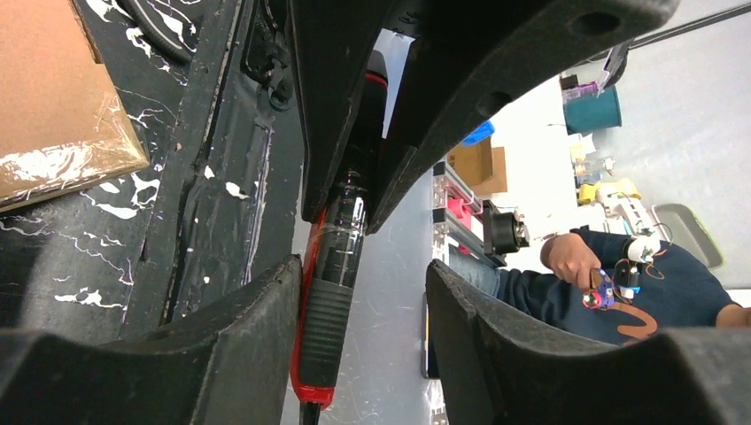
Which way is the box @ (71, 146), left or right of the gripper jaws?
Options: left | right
left
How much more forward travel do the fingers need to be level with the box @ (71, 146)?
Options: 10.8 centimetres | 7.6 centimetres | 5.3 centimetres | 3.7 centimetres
7.6 centimetres
